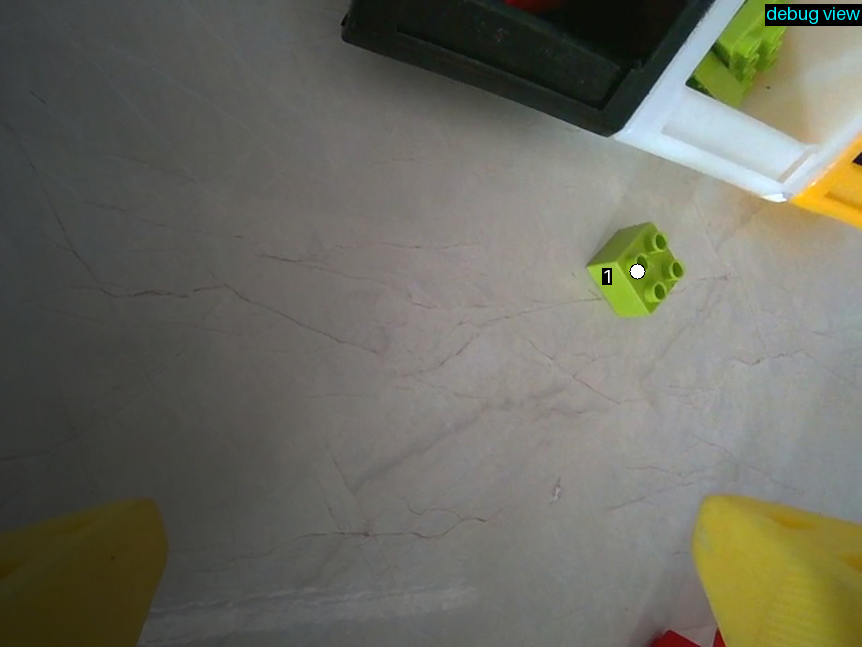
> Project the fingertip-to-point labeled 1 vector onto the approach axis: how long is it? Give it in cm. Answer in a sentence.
The point labeled 1 lies ahead of the gripper tips, along the gripper axis, by 15.0 centimeters.
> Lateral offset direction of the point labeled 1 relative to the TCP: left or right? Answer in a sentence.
The side of the gripper that the point labeled 1 is on is the right.
